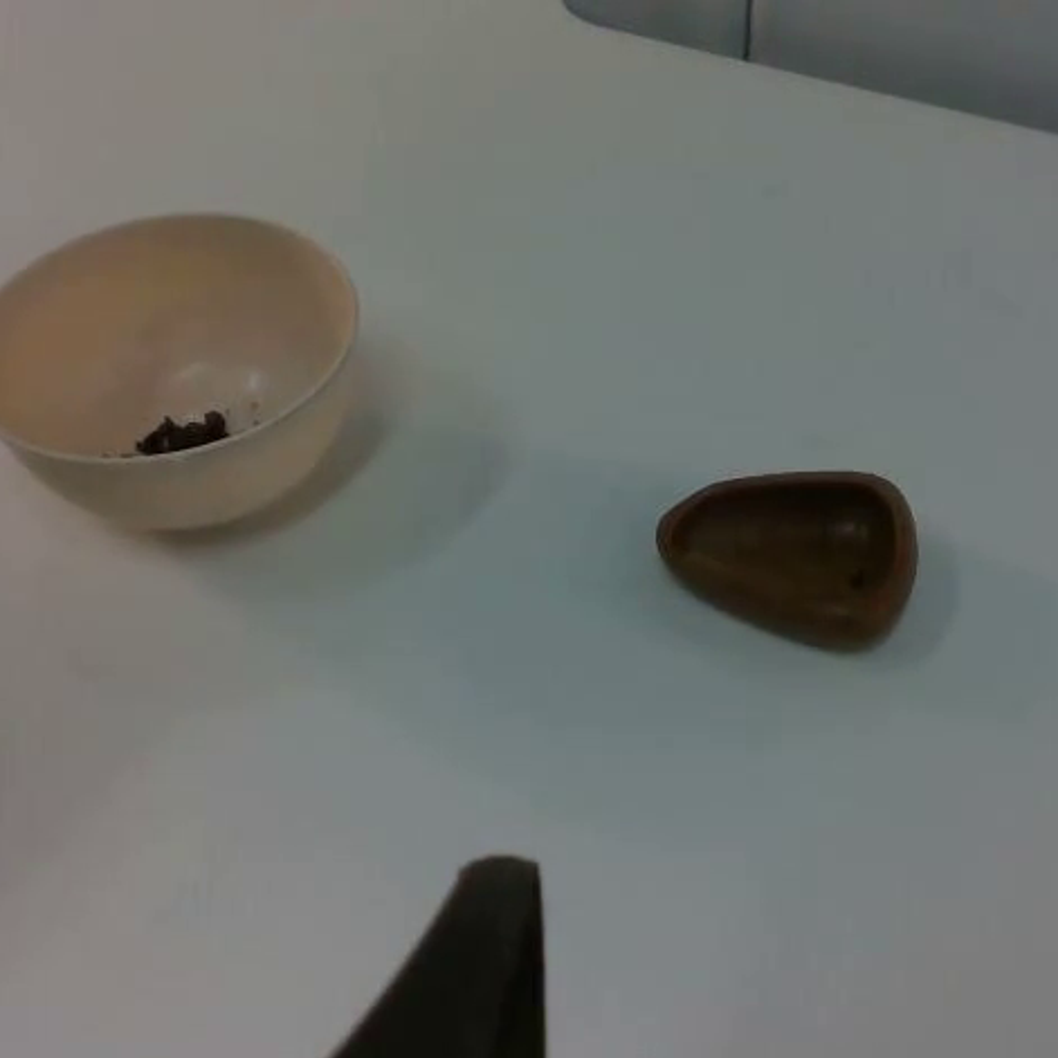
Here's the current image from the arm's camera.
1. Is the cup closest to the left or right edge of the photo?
Right
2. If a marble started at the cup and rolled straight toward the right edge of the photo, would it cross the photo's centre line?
No
